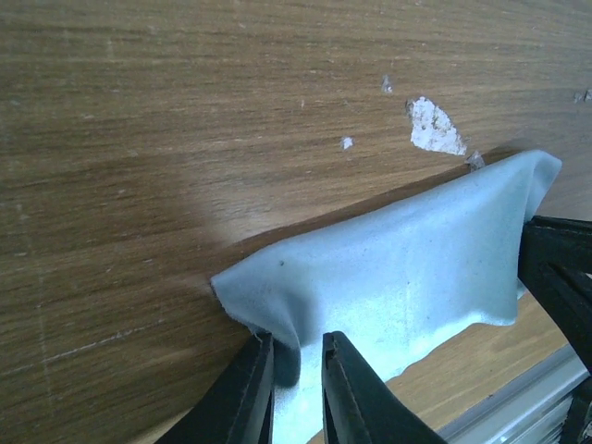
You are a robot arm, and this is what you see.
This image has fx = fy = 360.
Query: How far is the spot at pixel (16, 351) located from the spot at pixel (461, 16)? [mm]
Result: Just about 128 millimeters.
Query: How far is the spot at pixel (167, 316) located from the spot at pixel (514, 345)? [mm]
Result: Just about 172 millimeters.
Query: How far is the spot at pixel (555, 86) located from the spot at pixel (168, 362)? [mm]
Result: Just about 153 millimeters.
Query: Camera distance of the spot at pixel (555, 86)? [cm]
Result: About 12.8 centimeters.
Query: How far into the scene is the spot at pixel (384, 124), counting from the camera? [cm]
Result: It's roughly 9.4 centimeters from the lens.
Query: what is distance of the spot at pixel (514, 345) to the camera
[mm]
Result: The camera is 177 millimeters from the spot at pixel (514, 345).
